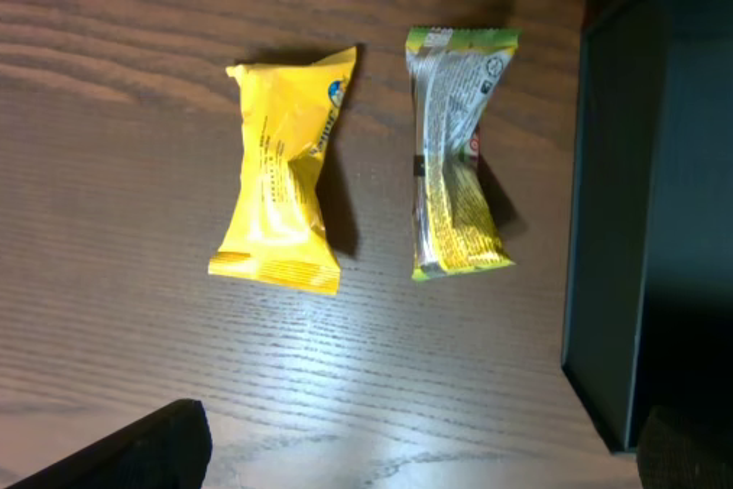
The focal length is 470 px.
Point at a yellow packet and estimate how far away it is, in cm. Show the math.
Location: (275, 251)
Edge pixels: (273, 282), (288, 67)
Apparent span = sqrt((288 - 273)^2 + (282 - 67)^2) = 216 px
True span ≈ 10.1 cm
Distance from the camera = focal length * true span / apparent span = 470 * 10.1 / 216 = 22.0 cm
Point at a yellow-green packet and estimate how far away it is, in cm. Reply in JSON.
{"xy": [457, 58], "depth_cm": 20.7}
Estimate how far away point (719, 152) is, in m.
0.24
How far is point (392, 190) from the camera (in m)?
0.25
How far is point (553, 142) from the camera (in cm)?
24.2
